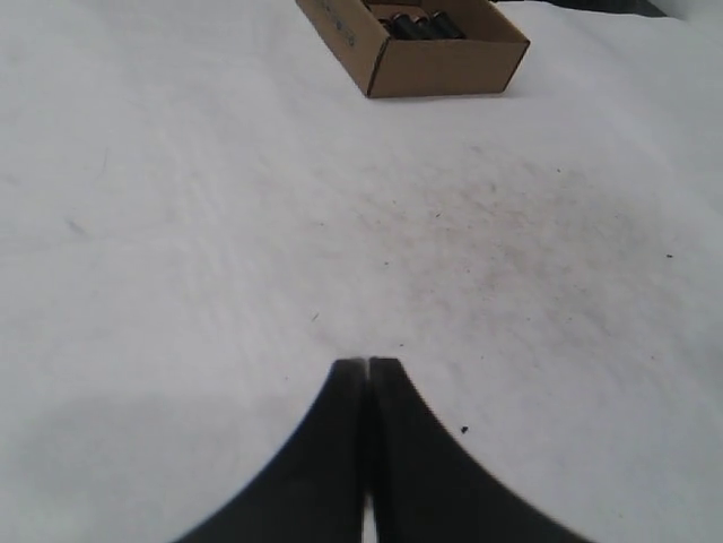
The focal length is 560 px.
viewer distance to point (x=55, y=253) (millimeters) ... 263
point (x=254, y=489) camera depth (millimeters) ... 72
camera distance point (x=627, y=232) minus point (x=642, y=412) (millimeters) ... 111
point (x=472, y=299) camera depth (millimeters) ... 323
